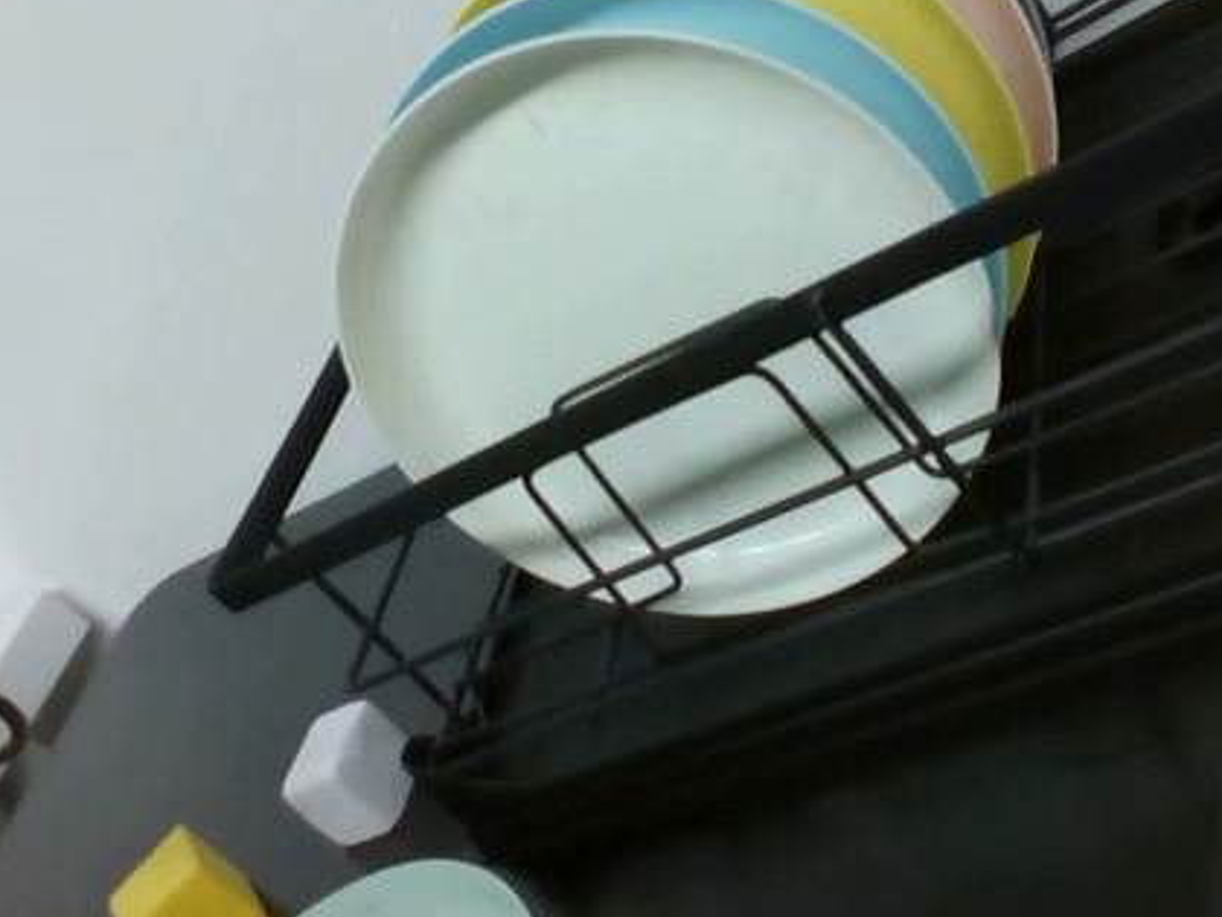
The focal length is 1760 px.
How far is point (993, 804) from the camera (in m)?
0.443
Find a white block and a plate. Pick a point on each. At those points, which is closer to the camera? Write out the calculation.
White block: at (344, 781), depth: about 59.7 cm
Plate: at (592, 193), depth: about 47.5 cm
Compare the depths: 47.5 < 59.7
Closer to the camera: plate
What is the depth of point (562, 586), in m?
0.549
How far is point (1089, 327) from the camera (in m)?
0.550
